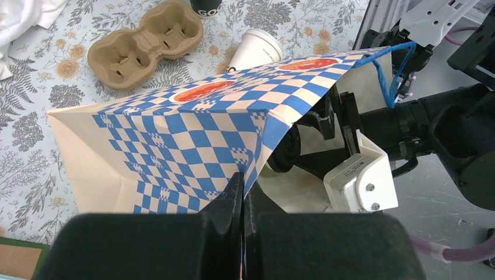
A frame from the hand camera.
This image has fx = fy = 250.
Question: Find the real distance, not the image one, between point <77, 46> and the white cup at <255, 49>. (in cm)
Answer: ~36.3 cm

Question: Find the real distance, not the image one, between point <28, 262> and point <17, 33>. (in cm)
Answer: ~40.9 cm

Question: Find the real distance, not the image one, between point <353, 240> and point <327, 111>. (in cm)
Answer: ~21.3 cm

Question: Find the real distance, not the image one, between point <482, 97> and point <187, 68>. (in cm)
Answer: ~46.6 cm

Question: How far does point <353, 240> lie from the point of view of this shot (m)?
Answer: ~0.032 m

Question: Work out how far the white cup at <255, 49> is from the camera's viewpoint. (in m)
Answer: ~0.455 m

